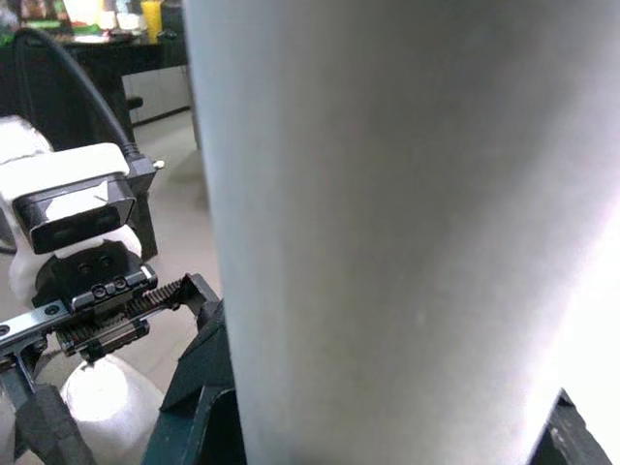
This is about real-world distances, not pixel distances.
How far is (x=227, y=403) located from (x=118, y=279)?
168 mm

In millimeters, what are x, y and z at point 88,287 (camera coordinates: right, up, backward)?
(-114, -29, -200)

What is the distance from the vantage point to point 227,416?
6.6cm

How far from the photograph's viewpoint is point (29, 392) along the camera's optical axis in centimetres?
17.8

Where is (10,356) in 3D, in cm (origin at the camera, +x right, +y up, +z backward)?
(-14.1, -5.9, -18.4)

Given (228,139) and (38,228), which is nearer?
(228,139)

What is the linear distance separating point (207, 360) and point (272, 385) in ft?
0.06

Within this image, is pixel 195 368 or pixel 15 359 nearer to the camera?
pixel 195 368

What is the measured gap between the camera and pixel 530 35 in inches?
1.47

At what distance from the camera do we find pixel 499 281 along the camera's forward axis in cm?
4.5

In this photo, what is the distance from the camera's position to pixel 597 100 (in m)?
0.04

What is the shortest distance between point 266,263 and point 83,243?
195 mm

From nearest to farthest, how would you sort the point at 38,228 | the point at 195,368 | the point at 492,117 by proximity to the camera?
the point at 492,117 < the point at 195,368 < the point at 38,228

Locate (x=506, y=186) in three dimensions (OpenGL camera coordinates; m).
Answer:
(0.020, 0.005, -0.041)

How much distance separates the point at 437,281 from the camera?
0.146 feet

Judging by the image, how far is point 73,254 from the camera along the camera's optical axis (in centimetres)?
20.5

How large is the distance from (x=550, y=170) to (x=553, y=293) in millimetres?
15

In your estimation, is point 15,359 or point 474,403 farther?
point 15,359

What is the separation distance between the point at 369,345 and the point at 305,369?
0.01m

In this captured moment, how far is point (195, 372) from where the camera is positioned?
71mm

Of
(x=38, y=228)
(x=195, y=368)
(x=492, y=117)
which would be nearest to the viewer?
(x=492, y=117)

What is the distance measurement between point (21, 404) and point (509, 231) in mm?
218

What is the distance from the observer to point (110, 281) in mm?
207
